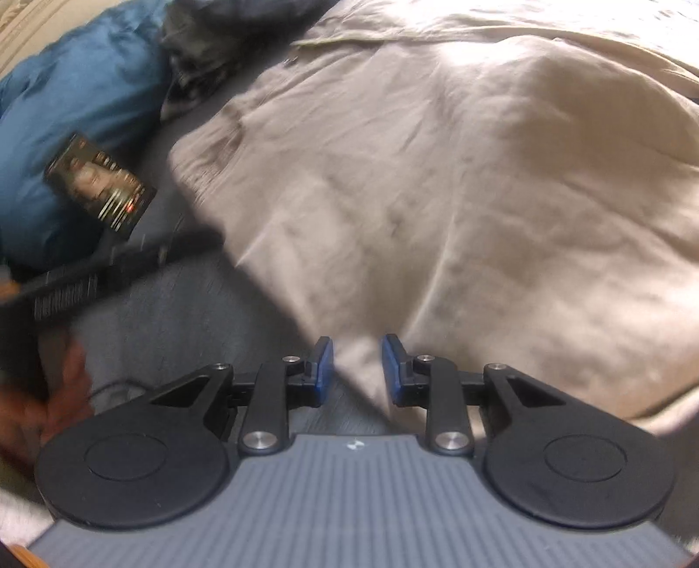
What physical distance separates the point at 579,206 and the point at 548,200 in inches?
0.59

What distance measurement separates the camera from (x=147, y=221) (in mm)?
292

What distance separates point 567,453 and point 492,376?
3.6cm

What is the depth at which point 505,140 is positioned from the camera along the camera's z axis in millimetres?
132

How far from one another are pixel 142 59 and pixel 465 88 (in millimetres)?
492

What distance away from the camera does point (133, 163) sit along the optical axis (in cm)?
36.3

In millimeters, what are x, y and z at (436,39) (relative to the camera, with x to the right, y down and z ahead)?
(61, -195, 186)

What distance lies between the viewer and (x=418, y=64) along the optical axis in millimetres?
184

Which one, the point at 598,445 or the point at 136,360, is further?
the point at 136,360

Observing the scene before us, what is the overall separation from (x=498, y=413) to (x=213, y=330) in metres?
0.175

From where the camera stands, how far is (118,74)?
0.316m

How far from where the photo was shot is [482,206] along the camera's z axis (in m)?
0.136

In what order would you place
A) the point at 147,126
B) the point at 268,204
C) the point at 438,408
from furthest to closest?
1. the point at 147,126
2. the point at 268,204
3. the point at 438,408

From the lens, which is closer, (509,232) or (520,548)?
(520,548)

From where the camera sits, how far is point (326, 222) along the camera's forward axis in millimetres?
175

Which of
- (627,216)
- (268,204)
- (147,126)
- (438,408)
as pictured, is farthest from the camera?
(147,126)

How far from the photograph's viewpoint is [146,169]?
0.353 metres

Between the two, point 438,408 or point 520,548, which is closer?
point 520,548

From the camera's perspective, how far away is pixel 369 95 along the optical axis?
7.70 inches

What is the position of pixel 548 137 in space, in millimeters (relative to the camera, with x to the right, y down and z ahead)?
(92, -76, 123)

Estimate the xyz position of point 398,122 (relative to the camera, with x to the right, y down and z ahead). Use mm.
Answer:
(25, -105, 176)

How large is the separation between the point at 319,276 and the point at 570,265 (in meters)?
0.120

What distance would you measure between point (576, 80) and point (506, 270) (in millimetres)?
111
